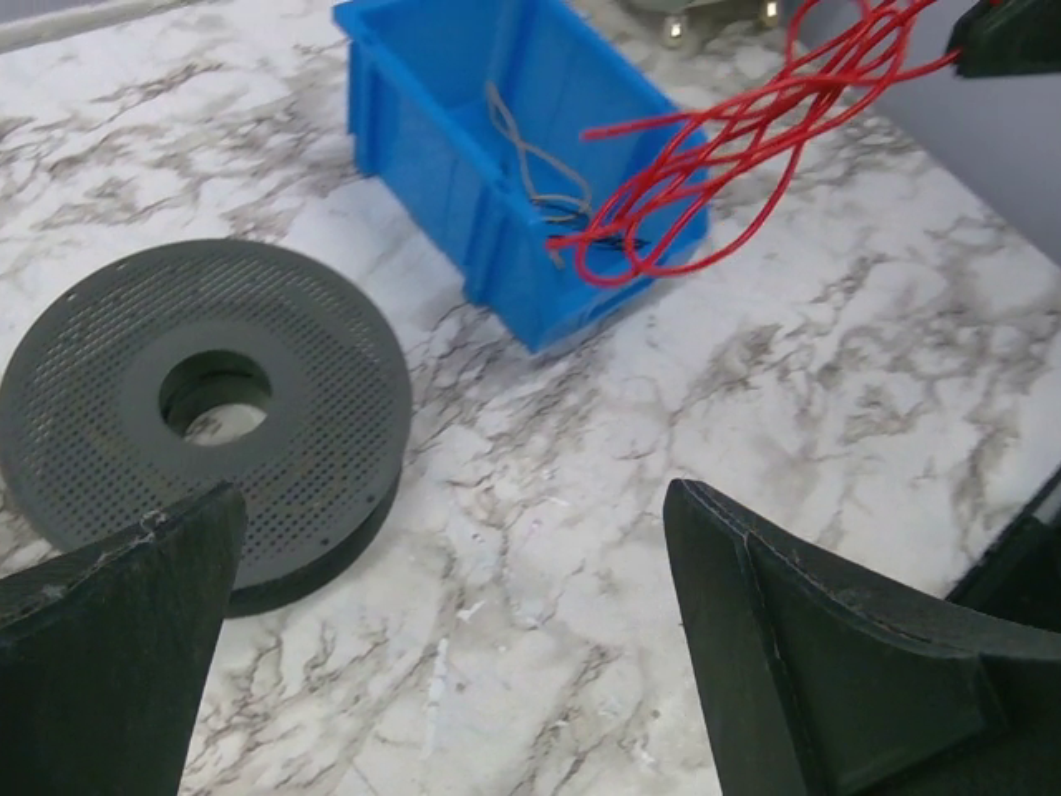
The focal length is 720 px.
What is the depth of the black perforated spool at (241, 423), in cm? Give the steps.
True size ≈ 20.0 cm
Edges: (22, 342), (396, 481)
Size in pixels = √((396 - 22)² + (481 - 342)²) = 399 px
Distance = focal length × true size / size in pixels = 720 × 20.0 / 399 = 36.1 cm
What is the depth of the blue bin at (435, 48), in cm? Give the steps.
True size ≈ 17.4 cm
Edges: (410, 215), (610, 48)
Size in pixels = √((610 - 410)² + (215 - 48)²) = 261 px
Distance = focal length × true size / size in pixels = 720 × 17.4 / 261 = 48.0 cm
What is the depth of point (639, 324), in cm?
51.8
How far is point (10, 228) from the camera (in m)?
0.46
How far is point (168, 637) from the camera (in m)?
0.11
